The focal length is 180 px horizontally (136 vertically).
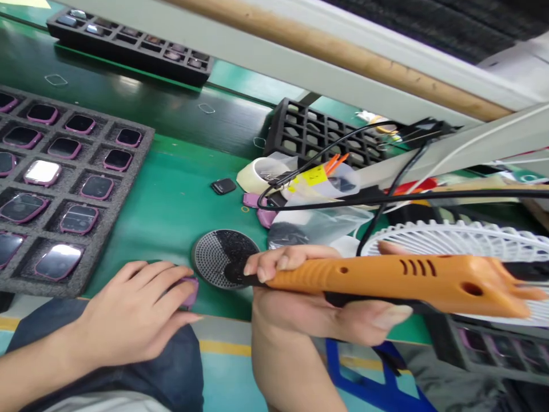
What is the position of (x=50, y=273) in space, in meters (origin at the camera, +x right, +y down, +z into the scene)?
(-0.218, 0.103, 0.112)

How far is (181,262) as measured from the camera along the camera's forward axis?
0.851 ft

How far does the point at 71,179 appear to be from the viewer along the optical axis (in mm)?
153

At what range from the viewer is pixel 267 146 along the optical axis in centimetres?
50.9

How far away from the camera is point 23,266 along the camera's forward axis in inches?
3.93

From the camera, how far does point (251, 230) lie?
0.37 meters

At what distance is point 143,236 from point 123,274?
8.2 cm

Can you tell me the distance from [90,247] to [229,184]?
0.915 feet

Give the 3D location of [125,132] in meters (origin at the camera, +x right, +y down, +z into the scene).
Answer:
(-0.230, -0.172, 0.237)

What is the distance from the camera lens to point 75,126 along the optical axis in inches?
7.00

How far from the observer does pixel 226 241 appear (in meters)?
0.31

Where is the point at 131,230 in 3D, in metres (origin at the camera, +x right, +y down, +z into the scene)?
(-0.199, 0.053, 0.224)

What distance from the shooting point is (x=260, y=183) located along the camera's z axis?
0.38 m

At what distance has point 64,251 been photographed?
0.13 meters
